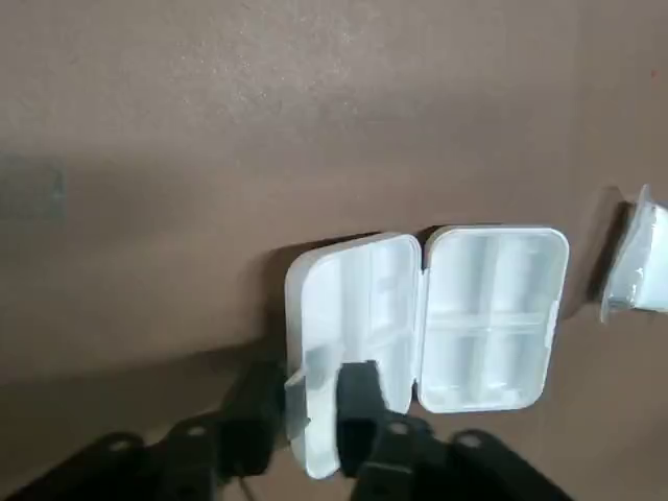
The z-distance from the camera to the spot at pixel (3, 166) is 13.4 centimeters.
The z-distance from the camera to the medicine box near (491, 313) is 22.1 centimeters.
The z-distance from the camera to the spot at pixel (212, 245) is 16.9 centimeters.
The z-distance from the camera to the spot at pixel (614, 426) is 35.5 centimeters.
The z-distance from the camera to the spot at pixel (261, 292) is 18.4 centimeters.
